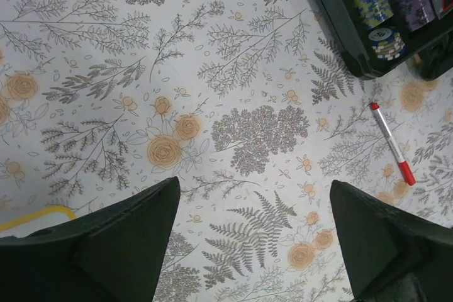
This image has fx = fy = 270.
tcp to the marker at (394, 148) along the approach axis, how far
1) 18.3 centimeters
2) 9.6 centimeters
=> 1
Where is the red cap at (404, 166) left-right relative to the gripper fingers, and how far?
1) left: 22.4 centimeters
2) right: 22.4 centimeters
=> 2
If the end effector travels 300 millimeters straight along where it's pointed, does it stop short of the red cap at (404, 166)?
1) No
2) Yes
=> 1
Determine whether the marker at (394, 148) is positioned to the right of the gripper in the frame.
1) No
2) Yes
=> 2
